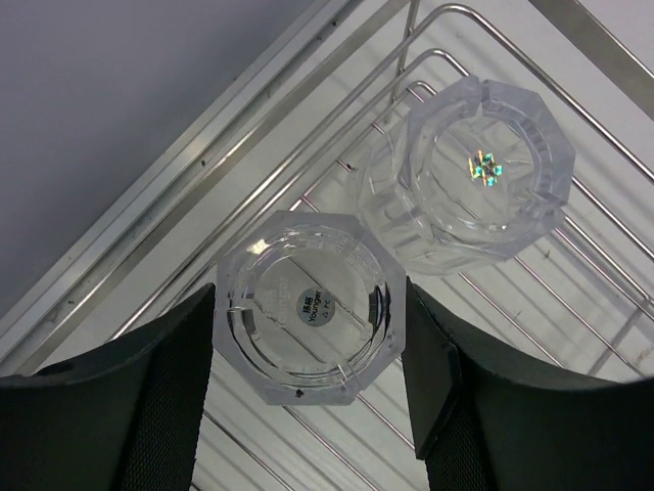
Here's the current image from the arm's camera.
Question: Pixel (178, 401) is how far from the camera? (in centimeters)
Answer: Approximately 11.2 cm.

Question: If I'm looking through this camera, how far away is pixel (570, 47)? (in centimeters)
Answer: 27.6 cm or so.

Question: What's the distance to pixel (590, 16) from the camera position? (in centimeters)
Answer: 15.2 cm from the camera.

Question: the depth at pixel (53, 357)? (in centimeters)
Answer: 22.4 cm or so.

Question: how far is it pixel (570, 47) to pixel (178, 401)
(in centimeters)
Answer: Roughly 32.4 cm in a straight line.

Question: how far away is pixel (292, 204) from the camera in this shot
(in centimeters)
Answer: Estimated at 24.4 cm.

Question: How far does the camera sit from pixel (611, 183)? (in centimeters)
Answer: 27.0 cm, roughly.

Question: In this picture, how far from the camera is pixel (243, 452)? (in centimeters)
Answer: 23.0 cm from the camera.

